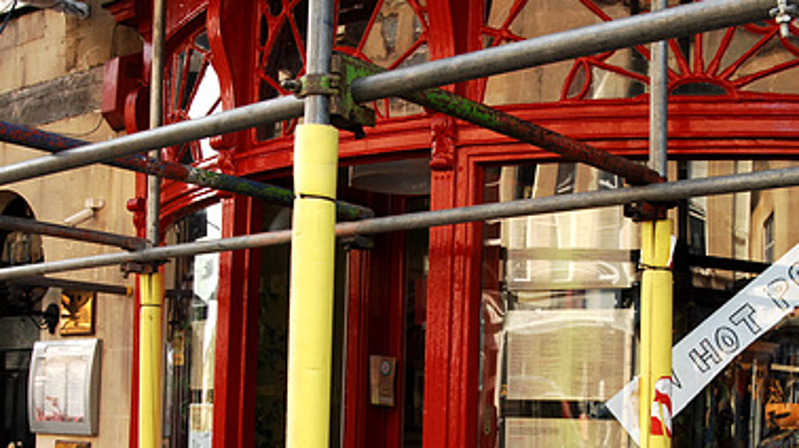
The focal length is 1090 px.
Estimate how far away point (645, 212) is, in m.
3.455
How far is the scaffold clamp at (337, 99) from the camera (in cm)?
253.9
